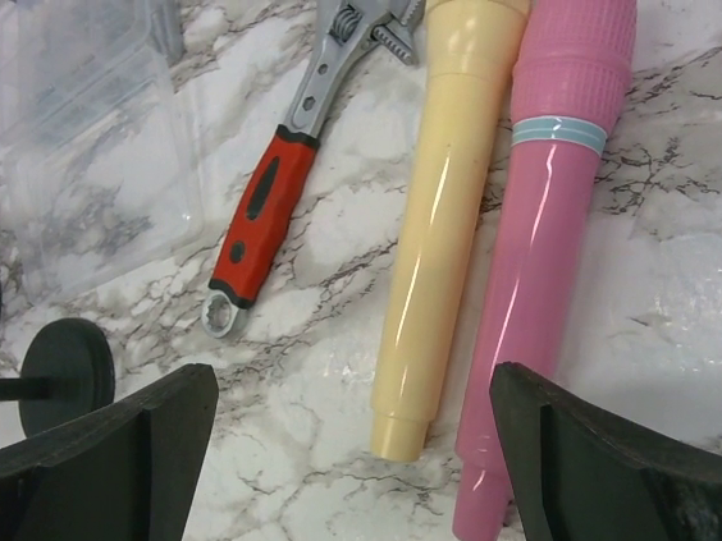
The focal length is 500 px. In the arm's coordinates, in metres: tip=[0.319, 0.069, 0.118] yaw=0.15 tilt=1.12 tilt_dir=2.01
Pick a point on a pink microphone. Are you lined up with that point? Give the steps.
Pink microphone: at (572, 69)
Spot straight below the gripper: (470, 382)
Offset right in the picture ≈ 0.061 m
Offset up in the picture ≈ 0.114 m
Picture right, in the arm's axes = (cos(yaw), sin(yaw)) = (cos(0.15), sin(0.15)) = (0.989, 0.149)
Picture up, in the arm's axes = (-sin(yaw), cos(yaw)) = (-0.149, 0.989)
Move = offset right · picture right + offset up · picture up = 0.061 · (0.989, 0.149) + 0.114 · (-0.149, 0.989) = (0.043, 0.122) m
Goal = tip + move = (0.319, 0.069) + (0.043, 0.122) = (0.362, 0.191) m
Distance to move = √(0.043² + 0.122²) = 0.129 m
Lined up (within 0.02 m)? 0.129 ≥ 0.02, so no
